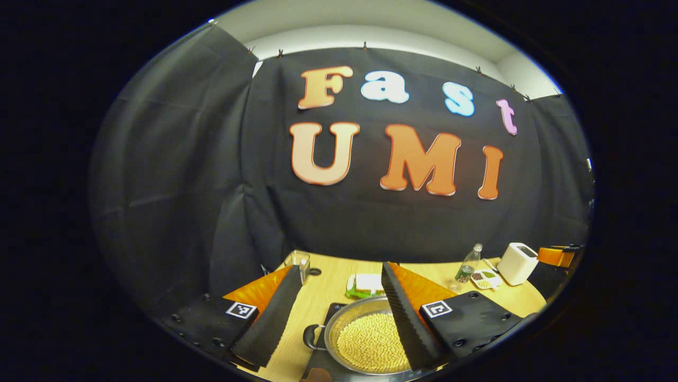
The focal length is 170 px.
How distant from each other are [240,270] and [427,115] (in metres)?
1.22

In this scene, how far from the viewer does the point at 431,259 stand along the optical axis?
673mm

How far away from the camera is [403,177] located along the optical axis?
26.81 inches

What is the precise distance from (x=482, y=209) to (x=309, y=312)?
824 mm

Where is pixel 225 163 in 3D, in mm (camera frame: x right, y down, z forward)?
(-510, -149, 630)

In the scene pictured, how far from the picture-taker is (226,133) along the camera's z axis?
2.025 feet

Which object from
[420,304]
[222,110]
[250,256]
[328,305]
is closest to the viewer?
[420,304]

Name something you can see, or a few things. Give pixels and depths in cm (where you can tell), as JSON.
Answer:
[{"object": "bottle", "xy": [466, 268], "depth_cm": 40.8}, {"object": "toaster", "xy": [516, 262]}, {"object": "wire holder", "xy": [300, 264]}, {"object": "sandwich", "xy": [364, 284], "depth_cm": 48.2}, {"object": "cooktop", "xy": [318, 362]}]

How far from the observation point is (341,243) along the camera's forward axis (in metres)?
0.79

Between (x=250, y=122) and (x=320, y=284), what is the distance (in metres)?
0.89

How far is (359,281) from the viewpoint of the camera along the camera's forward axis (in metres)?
0.50

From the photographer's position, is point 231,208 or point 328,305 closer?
point 328,305

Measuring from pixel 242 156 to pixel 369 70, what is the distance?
0.80 m

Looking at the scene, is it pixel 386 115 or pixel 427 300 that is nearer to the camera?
pixel 427 300

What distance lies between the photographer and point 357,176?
0.72 metres

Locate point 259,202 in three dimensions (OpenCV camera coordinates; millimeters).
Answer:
(-397, 57, 782)

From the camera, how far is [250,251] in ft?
2.44

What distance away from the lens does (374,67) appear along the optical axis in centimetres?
61.8
